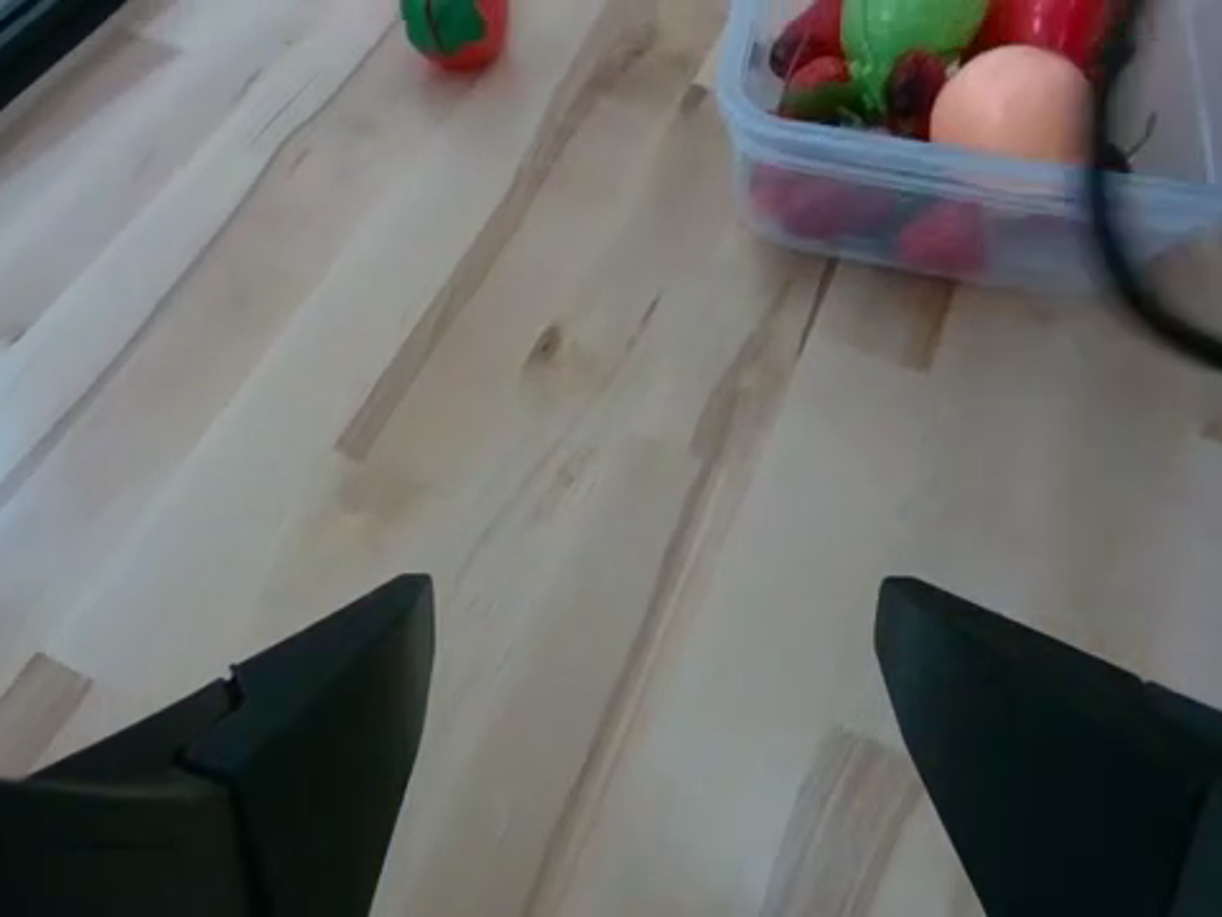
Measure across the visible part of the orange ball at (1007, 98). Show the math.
Physical size ≈ 4.6 cm
Endpoints: (944, 89), (1087, 111)
Apparent size = √((1087 − 944)² + (111 − 89)²) = 145 px
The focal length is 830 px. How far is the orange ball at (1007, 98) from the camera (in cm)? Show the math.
Depth = focal length × physical size ÷ apparent size = 830 × 4.6 ÷ 145 = 26.3 cm
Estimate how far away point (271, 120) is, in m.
0.356
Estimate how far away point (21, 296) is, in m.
0.312
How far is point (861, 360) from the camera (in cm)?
29.1
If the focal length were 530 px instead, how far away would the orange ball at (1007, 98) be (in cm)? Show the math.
Depth = focal length × physical size ÷ apparent size = 530 × 4.6 ÷ 145 = 16.8 cm
